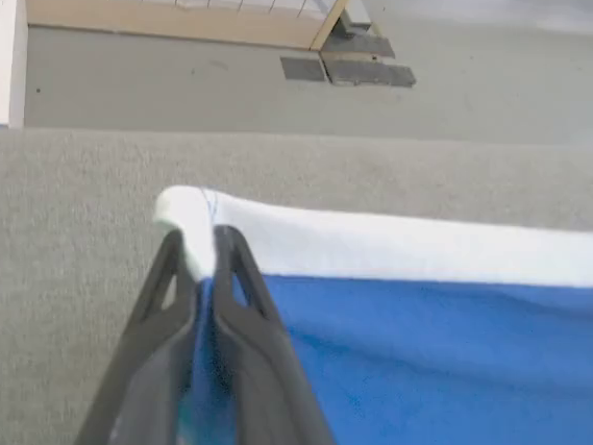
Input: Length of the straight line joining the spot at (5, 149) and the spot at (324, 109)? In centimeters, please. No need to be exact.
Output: 64
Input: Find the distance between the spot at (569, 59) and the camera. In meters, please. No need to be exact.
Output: 1.17
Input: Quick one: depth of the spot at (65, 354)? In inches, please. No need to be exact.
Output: 7
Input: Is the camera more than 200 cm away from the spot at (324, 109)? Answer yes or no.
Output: no
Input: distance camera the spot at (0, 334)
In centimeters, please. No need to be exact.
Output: 18
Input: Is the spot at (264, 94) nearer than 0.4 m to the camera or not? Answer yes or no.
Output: no
